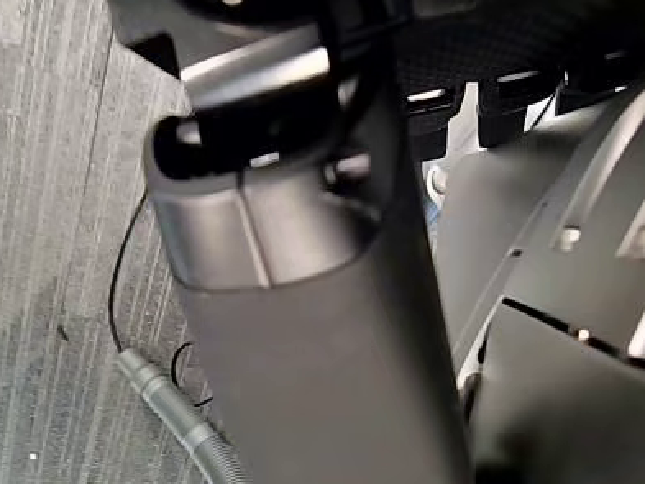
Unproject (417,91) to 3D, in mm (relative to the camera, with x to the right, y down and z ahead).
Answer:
(14, -23, 82)

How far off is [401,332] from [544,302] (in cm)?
3.9

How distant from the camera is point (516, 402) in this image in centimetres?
7.4

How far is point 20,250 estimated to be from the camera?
639 mm

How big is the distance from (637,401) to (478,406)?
2.9cm

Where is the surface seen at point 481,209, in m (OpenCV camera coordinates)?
(0.038, -0.007, 0.126)

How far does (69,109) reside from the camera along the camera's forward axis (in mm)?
630

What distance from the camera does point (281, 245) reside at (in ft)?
0.148

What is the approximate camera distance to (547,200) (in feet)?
0.306

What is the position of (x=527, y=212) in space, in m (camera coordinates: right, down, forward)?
(0.039, -0.005, 0.101)

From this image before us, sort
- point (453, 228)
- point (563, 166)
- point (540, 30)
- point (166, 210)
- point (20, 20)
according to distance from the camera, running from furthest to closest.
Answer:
1. point (20, 20)
2. point (453, 228)
3. point (563, 166)
4. point (540, 30)
5. point (166, 210)

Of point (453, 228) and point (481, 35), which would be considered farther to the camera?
point (453, 228)

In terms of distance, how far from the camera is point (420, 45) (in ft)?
0.208

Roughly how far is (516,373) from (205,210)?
55 millimetres

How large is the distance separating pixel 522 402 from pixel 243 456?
1.65 inches

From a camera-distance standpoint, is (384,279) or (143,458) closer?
(384,279)

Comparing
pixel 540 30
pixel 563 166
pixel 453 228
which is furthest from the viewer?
pixel 453 228

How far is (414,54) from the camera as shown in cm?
6.7

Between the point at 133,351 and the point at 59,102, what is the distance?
13.20 inches

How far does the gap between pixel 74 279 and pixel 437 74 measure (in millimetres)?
671

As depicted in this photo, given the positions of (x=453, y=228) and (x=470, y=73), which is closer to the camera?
(x=470, y=73)

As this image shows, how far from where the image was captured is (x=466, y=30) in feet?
0.211

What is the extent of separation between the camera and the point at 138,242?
2.104 feet
